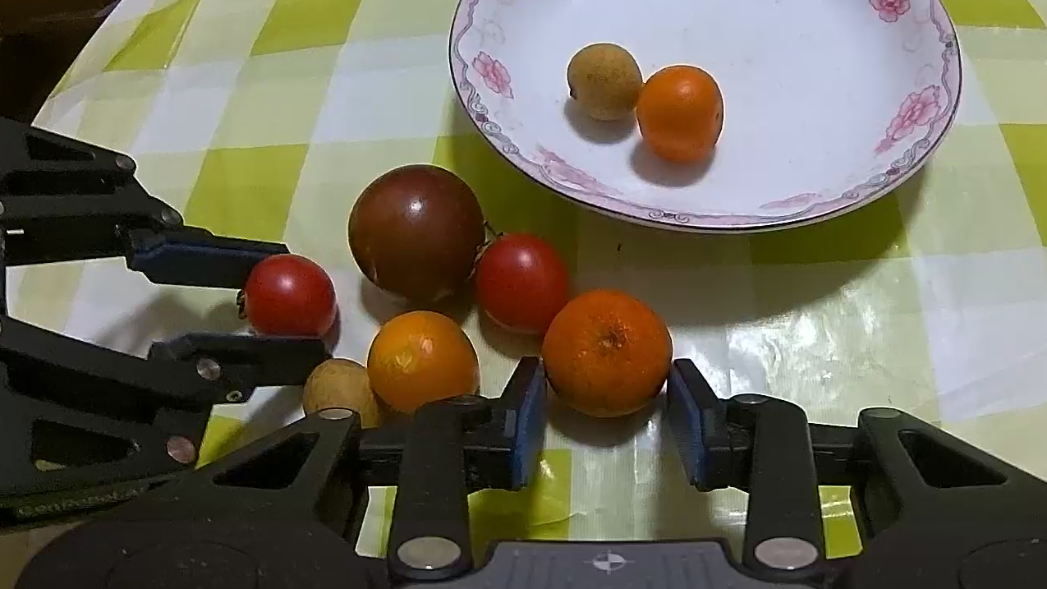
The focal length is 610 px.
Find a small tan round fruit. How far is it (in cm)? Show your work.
Location: (606, 79)
Endpoints: (598, 44), (612, 120)
Span in the image = sqrt((612 - 598)^2 + (120 - 44)^2) = 77 px
True span ≈ 2.6 cm
Distance from the camera = focal length * true span / span in the image = 610 * 2.6 / 77 = 20.6 cm
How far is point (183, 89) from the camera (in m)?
0.242
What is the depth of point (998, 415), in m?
0.153
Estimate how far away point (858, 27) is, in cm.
22.2
